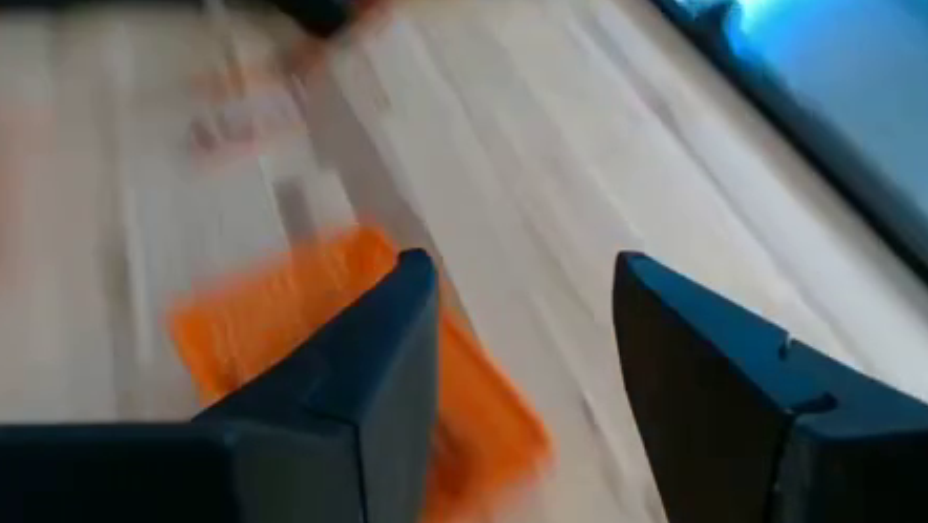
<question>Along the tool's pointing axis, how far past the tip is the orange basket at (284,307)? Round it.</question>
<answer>about 21 centimetres</answer>
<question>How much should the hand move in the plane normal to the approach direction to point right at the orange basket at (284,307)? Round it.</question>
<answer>11 centimetres left / 14 centimetres down</answer>
